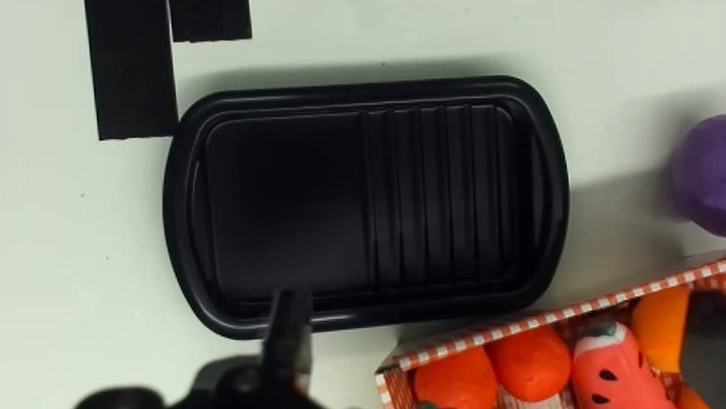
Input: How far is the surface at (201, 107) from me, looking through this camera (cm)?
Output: Looks like 42.4 centimetres.
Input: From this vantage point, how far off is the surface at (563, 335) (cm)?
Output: It's 48.1 centimetres away.
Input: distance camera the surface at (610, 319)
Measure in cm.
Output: Its depth is about 45.7 centimetres.
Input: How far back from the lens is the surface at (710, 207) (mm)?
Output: Somewhere near 458 millimetres.
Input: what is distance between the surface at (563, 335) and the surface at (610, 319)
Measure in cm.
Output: 3.7 centimetres or so.
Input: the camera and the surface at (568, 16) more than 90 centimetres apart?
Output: no
